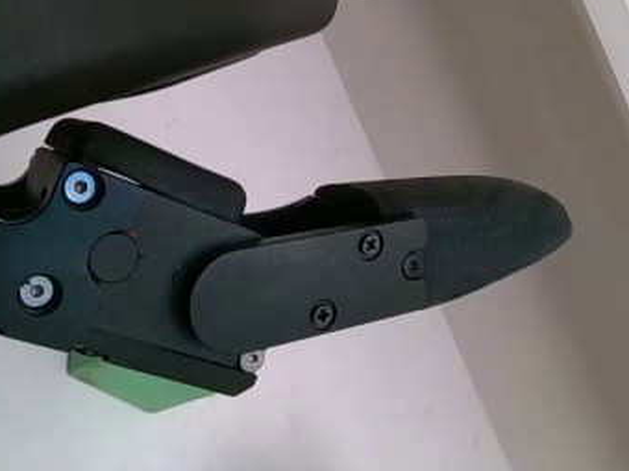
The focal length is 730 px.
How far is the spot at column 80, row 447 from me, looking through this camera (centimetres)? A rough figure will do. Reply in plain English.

The camera is separated from the spot at column 80, row 447 by 24 cm.

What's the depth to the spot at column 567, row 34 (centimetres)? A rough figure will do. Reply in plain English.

In this image, the depth of the spot at column 567, row 34 is roughly 57 cm.

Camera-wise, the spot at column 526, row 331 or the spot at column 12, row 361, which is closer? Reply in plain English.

Of the spot at column 526, row 331 and the spot at column 12, row 361, the one in front from the camera's view is the spot at column 12, row 361.

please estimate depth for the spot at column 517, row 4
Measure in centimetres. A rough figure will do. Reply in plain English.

The distance between the lens and the spot at column 517, row 4 is 57 cm.

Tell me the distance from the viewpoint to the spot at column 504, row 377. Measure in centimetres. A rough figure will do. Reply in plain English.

From the viewpoint of this photo, the spot at column 504, row 377 is 66 cm away.

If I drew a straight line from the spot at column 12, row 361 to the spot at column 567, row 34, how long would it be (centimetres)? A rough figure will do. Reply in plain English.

Between the spot at column 12, row 361 and the spot at column 567, row 34, the distance is 49 cm.

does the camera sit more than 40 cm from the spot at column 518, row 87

yep

